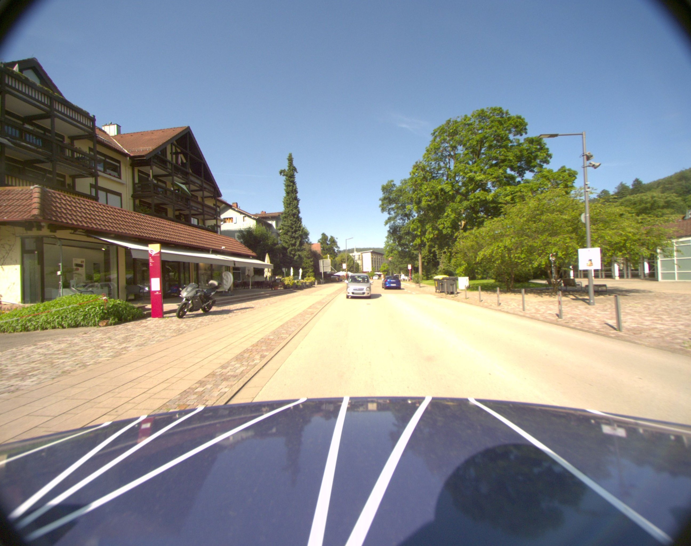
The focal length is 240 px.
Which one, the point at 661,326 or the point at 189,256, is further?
the point at 189,256

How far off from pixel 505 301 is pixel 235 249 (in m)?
18.5

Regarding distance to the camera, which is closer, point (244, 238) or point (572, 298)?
point (572, 298)

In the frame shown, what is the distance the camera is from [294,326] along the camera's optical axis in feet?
25.9

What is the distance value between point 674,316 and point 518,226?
654 centimetres

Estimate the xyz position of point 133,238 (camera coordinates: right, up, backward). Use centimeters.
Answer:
(-932, 164, -1062)

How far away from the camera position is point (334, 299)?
636 inches

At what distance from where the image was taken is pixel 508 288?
1673 cm

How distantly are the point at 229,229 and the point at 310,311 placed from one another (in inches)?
1395

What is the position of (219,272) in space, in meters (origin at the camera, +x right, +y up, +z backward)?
(-9.99, 0.21, -19.02)

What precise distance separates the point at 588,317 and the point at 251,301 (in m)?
16.0

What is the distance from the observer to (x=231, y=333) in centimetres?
697

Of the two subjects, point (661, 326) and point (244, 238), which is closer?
point (661, 326)

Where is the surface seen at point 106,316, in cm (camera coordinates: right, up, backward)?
(-722, -123, -729)

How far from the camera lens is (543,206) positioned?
39.2ft

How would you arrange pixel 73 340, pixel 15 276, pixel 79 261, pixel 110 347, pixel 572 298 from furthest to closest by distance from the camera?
pixel 572 298, pixel 79 261, pixel 15 276, pixel 73 340, pixel 110 347

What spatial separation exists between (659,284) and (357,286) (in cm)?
2148

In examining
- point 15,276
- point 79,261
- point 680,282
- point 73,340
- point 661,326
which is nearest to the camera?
point 73,340

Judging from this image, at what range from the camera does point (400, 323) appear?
8.54 metres

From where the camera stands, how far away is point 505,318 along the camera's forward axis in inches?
362

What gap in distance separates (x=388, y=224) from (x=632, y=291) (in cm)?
3463

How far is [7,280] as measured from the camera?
860cm

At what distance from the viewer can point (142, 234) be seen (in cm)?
1127
